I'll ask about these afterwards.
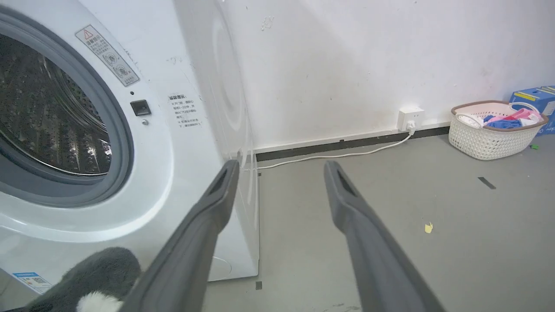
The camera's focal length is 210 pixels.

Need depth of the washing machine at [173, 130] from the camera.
30.1 centimetres
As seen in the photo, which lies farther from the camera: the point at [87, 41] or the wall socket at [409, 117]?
The wall socket at [409, 117]
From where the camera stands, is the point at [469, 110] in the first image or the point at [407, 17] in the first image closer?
The point at [407, 17] in the first image
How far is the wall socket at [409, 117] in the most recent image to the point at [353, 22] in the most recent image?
45.3 centimetres
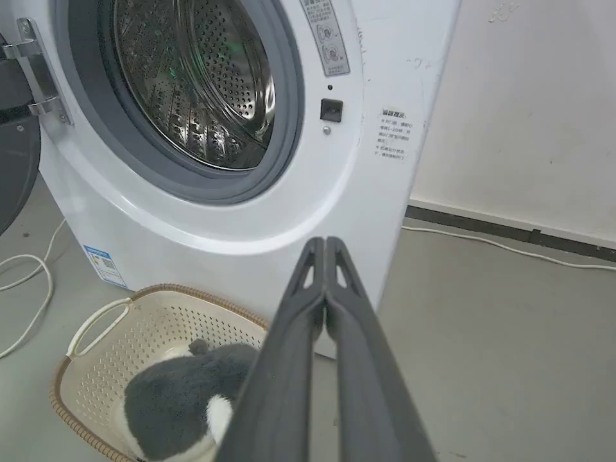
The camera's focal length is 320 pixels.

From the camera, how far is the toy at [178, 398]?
44.4 centimetres
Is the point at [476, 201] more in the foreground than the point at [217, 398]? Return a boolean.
False
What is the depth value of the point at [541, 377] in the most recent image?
58.5 centimetres
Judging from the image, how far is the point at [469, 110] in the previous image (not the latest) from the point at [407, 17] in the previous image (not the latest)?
49.4 centimetres
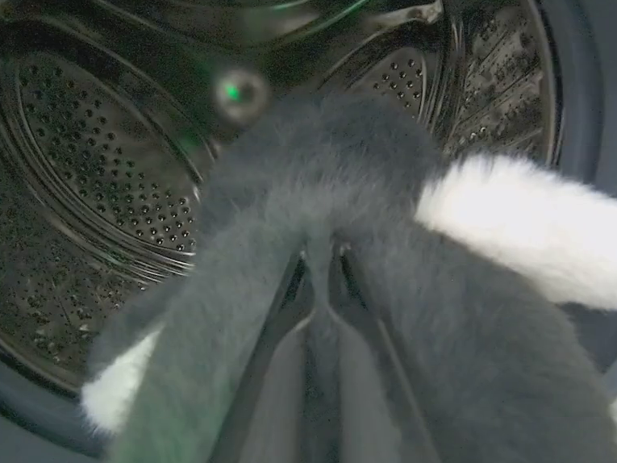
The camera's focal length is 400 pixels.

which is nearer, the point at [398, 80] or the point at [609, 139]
The point at [609, 139]
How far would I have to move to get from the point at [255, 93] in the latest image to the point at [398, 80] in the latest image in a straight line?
16.0 centimetres
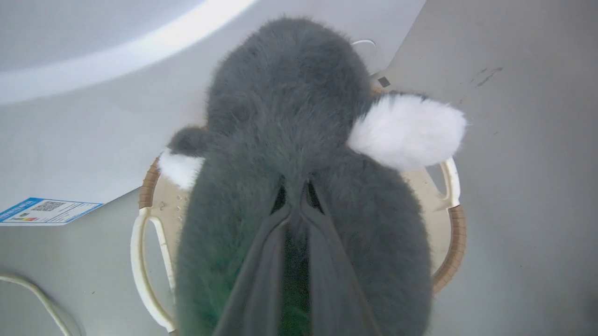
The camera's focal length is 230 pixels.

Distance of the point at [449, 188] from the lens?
22.8 centimetres
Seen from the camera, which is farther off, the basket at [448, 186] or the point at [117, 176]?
The point at [117, 176]
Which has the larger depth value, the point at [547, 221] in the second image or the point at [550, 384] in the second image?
The point at [547, 221] in the second image
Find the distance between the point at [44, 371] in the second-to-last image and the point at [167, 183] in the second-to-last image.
28.6 centimetres
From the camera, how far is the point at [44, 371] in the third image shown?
21.1 centimetres
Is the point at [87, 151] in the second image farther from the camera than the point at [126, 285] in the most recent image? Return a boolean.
True
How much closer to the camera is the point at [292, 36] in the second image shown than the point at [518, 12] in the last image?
16.7 centimetres
